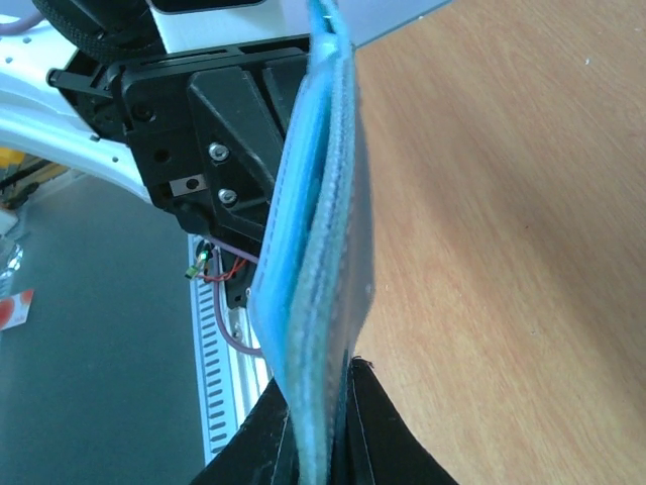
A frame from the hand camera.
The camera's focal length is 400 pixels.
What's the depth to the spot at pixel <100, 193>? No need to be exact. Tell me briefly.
Estimated at 26 in.
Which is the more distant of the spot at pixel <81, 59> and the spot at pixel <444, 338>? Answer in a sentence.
I'd go with the spot at pixel <444, 338>.
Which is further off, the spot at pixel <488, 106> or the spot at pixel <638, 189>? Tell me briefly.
Looks like the spot at pixel <488, 106>.
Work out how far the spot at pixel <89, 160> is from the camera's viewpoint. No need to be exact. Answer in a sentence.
I'd estimate 14 in.
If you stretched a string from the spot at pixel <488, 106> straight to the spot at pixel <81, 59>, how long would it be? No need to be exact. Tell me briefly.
Approximately 16 in.
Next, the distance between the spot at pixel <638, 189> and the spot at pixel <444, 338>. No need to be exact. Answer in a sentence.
That's roughly 9 in.
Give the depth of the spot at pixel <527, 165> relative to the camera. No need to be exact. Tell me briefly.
Depth: 16 in.
